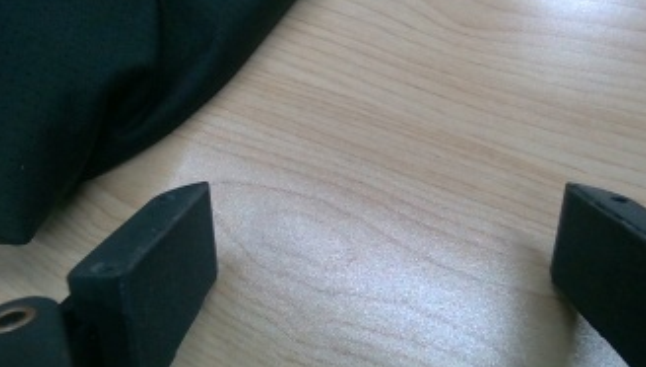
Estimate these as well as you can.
- Which is the more faraway one, the point at (396, 103) or the point at (432, 247)?
- the point at (396, 103)
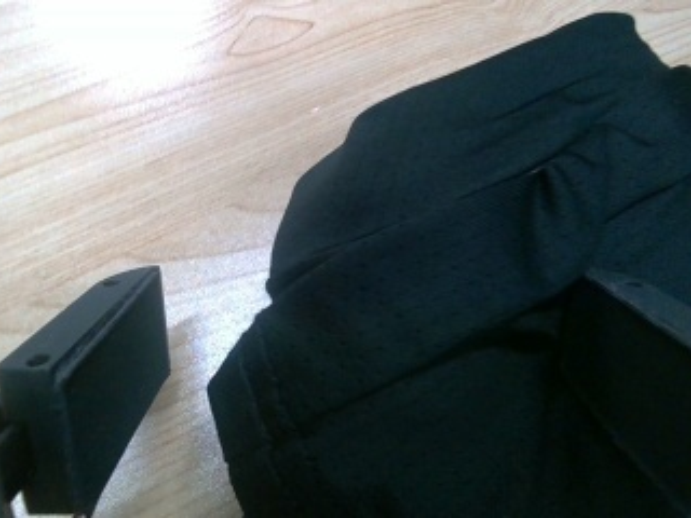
- Which is the more faraway one, the point at (145, 411) or the point at (307, 374)?
- the point at (145, 411)
